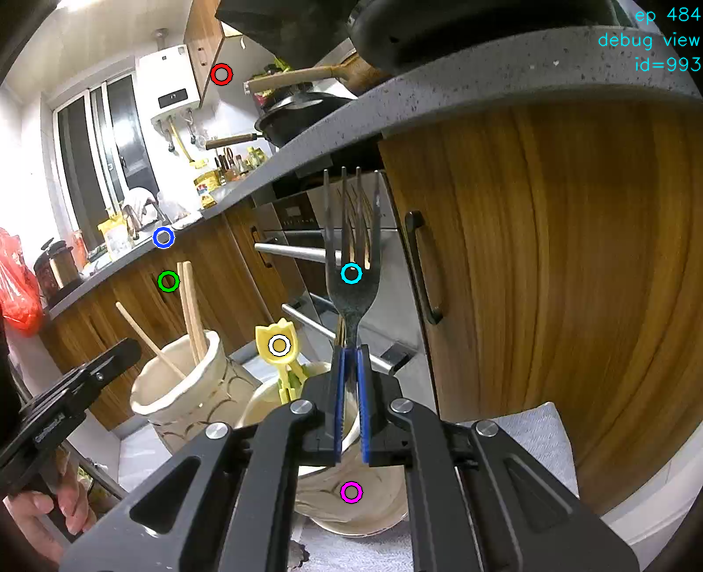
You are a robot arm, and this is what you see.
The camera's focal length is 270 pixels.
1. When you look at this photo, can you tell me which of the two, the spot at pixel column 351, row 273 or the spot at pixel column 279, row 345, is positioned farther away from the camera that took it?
The spot at pixel column 279, row 345.
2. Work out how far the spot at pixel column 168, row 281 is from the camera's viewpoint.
1022 millimeters.
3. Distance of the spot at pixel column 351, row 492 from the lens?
109 millimeters.
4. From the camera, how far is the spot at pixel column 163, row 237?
958 millimeters.
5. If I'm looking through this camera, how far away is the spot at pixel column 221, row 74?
1001 millimeters.
